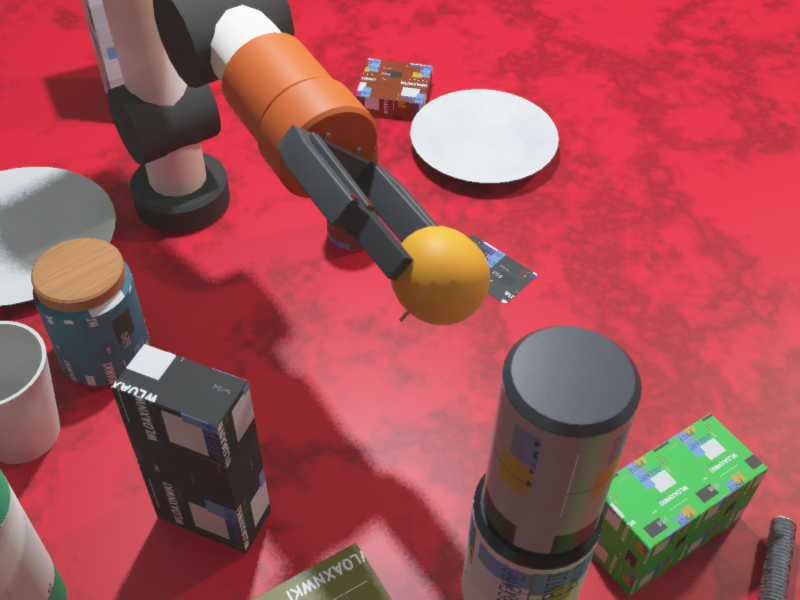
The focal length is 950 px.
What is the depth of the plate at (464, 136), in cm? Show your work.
Actual span ≈ 16.5 cm
Edges: (411, 136), (557, 136)
Apparent span = 557 − 411 = 146 px
Distance = focal length × actual span / apparent span = 950 × 16.5 / 146 = 107.4 cm
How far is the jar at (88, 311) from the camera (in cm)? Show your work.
Actual span ≈ 7.9 cm
Edges: (45, 326), (137, 296)
Apparent span = √((137 − 45)² + (326 − 296)²) = 97 px
Distance = focal length × actual span / apparent span = 950 × 7.9 / 97 = 77.4 cm
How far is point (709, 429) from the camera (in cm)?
74.5
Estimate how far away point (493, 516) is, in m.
0.519
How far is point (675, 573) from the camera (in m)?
0.748
